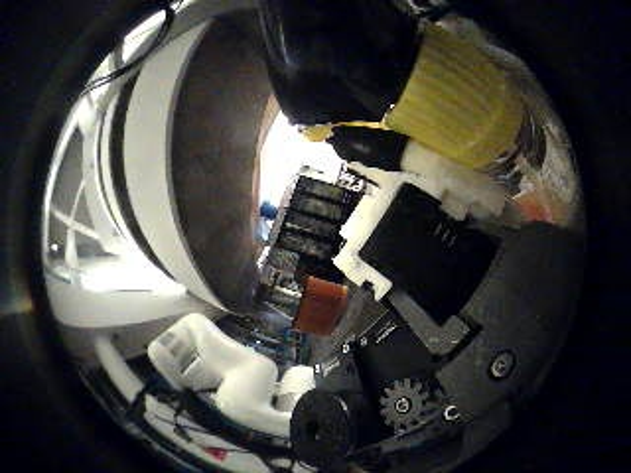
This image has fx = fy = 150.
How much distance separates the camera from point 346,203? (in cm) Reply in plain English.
From the viewpoint of this photo, point 346,203 is 348.2 centimetres away.
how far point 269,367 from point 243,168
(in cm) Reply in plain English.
In the real scene, point 269,367 and point 243,168 are separated by 248.9 centimetres, point to point.
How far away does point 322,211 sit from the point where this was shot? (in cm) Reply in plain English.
The depth of point 322,211 is 345.3 centimetres.
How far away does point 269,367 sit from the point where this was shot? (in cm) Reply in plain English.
From where the picture was taken, point 269,367 is about 22.2 centimetres away.
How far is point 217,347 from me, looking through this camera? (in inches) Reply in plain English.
Point 217,347 sits 8.3 inches from the camera.
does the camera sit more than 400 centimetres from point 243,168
No
